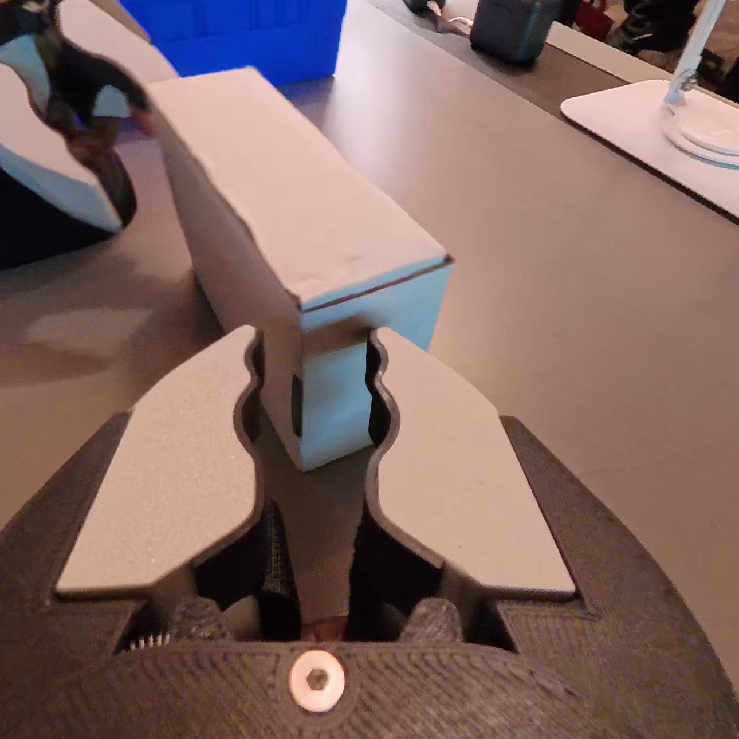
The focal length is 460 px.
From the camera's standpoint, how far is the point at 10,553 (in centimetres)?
6.1

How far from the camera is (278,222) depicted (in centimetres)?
14.2

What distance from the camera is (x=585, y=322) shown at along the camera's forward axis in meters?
0.29

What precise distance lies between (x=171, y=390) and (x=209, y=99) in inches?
5.87

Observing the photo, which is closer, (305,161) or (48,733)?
(48,733)

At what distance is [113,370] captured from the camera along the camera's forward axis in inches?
8.82

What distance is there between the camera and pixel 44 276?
256mm

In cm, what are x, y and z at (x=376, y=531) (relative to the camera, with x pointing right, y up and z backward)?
(0.0, -2.5, -7.4)

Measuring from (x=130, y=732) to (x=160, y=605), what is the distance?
0.69 inches

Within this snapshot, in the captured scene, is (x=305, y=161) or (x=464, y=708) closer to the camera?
(x=464, y=708)

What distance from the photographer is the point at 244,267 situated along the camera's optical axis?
154 millimetres

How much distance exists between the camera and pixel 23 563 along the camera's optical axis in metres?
0.06

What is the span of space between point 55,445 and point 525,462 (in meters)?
0.20

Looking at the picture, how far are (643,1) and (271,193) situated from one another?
221.8cm

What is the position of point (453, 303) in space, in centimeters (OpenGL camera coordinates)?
(4.8, 4.0, -28.4)

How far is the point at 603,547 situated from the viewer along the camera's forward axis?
0.07 metres

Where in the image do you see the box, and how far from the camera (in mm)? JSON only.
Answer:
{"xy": [291, 200], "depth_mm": 149}
